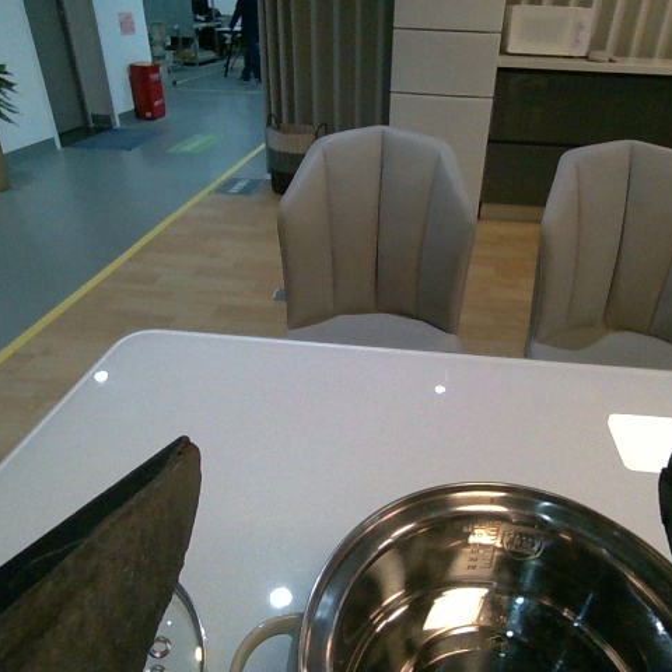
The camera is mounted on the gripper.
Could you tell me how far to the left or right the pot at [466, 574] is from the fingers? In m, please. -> 0.056 meters to the right
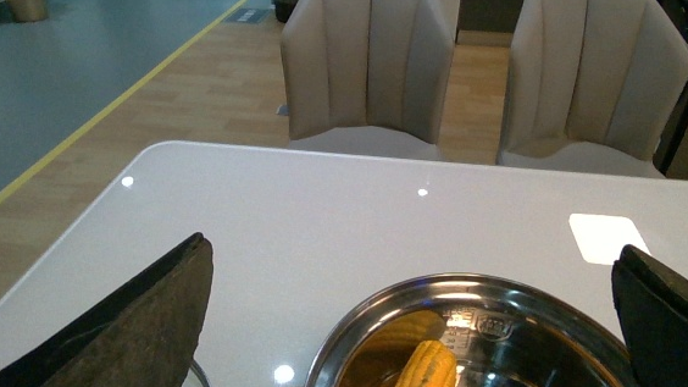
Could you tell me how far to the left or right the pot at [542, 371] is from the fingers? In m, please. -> 0.131 meters to the right
